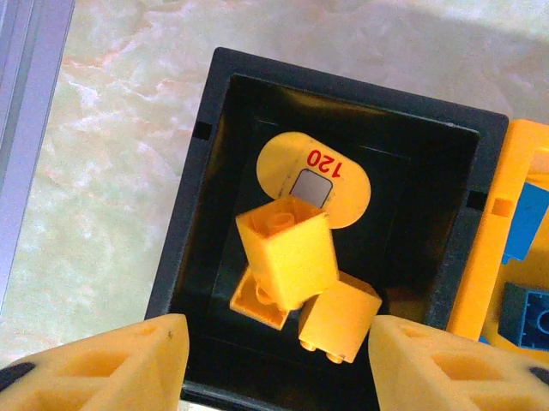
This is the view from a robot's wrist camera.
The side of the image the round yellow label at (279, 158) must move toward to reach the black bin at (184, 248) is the left.
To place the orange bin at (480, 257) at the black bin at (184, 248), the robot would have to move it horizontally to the left in the image.
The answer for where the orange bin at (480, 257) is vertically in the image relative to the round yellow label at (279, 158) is down.
